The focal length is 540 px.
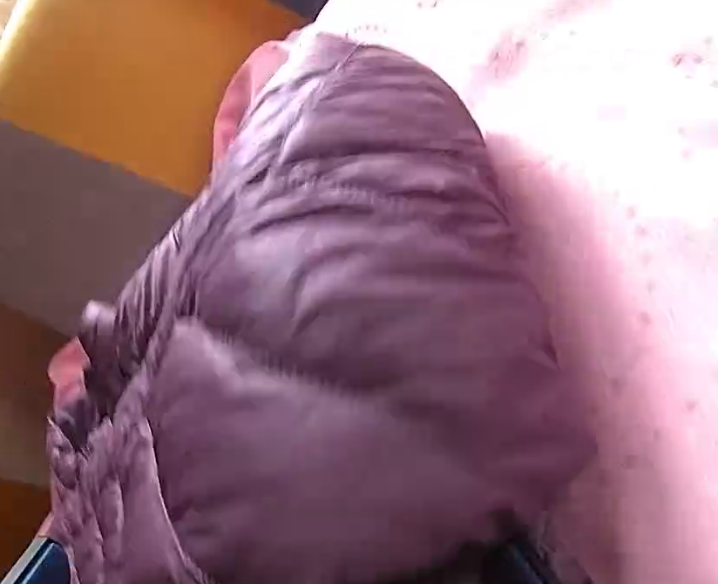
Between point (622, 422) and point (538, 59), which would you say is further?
point (538, 59)

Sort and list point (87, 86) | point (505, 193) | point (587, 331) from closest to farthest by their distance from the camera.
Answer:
1. point (587, 331)
2. point (505, 193)
3. point (87, 86)

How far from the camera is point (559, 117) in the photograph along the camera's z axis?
14.1 centimetres

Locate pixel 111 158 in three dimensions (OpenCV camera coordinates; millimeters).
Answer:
(-432, -259, 881)

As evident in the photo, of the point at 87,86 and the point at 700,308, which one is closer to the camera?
the point at 700,308

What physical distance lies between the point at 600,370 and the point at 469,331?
1.33 inches

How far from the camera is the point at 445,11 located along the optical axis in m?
0.21

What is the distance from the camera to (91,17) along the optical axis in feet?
2.57

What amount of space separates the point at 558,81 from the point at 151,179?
885 mm

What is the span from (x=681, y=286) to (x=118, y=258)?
3.280ft

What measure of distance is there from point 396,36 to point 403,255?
0.17 meters

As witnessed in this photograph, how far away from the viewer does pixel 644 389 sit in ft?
0.32

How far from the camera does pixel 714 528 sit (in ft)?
0.24

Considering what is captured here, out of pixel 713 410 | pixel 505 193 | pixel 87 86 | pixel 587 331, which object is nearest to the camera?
pixel 713 410

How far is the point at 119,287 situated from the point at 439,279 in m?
0.99

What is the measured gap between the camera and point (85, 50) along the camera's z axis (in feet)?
2.63

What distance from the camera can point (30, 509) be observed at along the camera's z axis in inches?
55.95

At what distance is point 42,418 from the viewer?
4.559 ft

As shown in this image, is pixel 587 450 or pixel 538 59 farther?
pixel 538 59

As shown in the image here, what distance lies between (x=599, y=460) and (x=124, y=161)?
37.56 inches

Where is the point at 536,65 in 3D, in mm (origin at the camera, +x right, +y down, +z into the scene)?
(58, -74, 155)

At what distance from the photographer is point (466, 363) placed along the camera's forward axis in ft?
0.32

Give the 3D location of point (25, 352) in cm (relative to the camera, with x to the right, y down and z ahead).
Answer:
(-91.4, 13.6, 127.8)
